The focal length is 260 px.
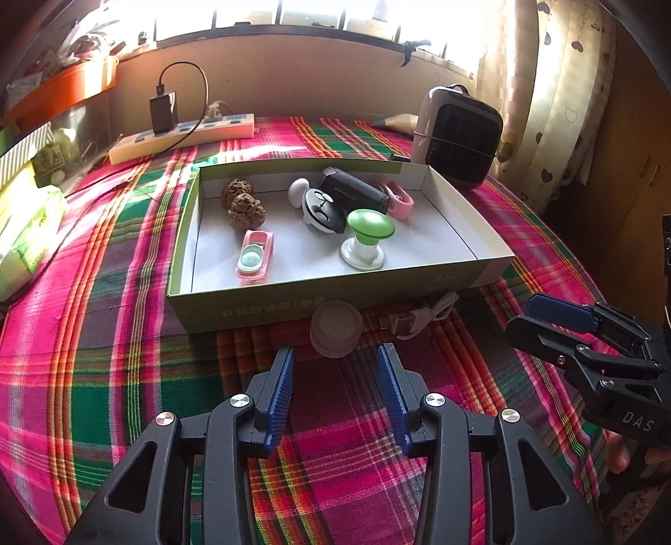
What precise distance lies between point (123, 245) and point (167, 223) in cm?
4.6

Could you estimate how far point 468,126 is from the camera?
0.806 feet

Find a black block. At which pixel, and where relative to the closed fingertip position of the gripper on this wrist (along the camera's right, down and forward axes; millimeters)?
[352, 191], offset (14, -113, 76)

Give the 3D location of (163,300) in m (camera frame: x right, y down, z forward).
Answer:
(-0.111, 0.010, 0.141)

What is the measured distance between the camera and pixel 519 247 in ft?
0.824

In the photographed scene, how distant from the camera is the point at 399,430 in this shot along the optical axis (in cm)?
7.3

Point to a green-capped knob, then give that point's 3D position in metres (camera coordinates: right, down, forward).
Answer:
(369, 238), at (0.022, -0.030, 0.161)

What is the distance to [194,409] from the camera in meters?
0.105

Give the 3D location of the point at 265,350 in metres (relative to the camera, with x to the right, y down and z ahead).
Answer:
(-0.038, 0.036, 0.133)

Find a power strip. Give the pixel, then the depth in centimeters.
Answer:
[199, 135], 30.1 centimeters

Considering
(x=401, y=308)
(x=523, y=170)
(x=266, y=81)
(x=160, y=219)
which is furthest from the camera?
(x=523, y=170)

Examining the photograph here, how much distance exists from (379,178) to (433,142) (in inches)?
4.04

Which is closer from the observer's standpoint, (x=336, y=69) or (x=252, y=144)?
(x=252, y=144)

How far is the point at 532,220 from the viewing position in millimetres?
322

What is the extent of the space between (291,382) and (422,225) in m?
0.190

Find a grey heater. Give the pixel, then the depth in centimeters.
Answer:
(456, 133), 25.5 centimeters

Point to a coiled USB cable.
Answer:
(420, 318)

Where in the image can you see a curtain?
[545,84]

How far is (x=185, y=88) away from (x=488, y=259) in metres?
0.616

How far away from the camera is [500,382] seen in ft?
0.454

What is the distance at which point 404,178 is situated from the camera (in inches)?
10.22

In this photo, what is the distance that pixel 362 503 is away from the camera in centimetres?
8.8
